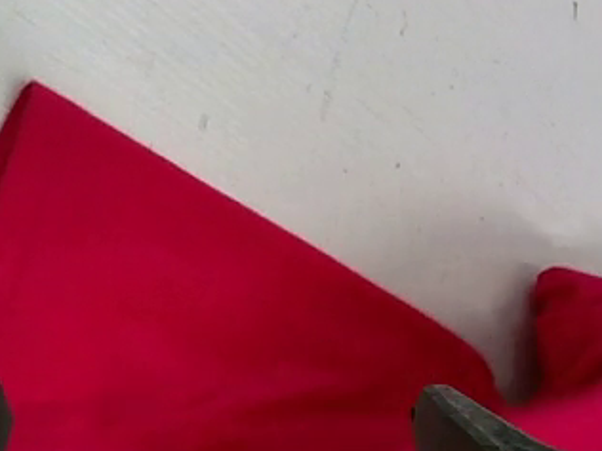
The z-distance from the camera to the spot at pixel 286,25 is 13 in.
The z-distance from the camera to the spot at pixel 362,23 is 14 in.
The z-distance from the camera to the spot at pixel 507,164 is 17 in.
The z-distance from the camera to the spot at pixel 408,185 is 15 in.
The z-distance from the camera to the spot at pixel 69,139 is 11 in.
The z-distance from the camera to the spot at pixel 82,320 is 11 in.
The spot at pixel 151,295 sits 12 in from the camera.
Going straight from the spot at pixel 69,139 to the spot at pixel 151,295 covers 3 in.
